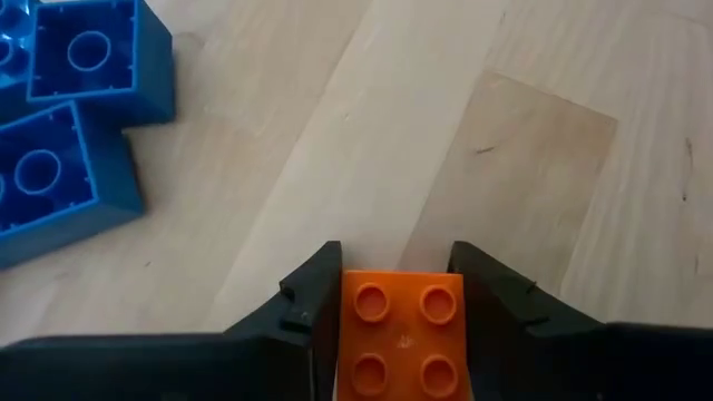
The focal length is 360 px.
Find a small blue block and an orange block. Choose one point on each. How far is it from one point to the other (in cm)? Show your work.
Small blue block: at (70, 196), depth ≈ 9.8 cm
Orange block: at (402, 332), depth ≈ 8.3 cm
Offset across the image ≈ 9.5 cm
Depth offset = 9.8 − 8.3 = 1.5 cm
Distance = √(offset across the image² + depth offset²) = √(9.5² + 1.5²) = 9.6 cm
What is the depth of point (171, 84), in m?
0.113
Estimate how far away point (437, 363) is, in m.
0.081
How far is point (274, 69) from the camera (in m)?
0.113
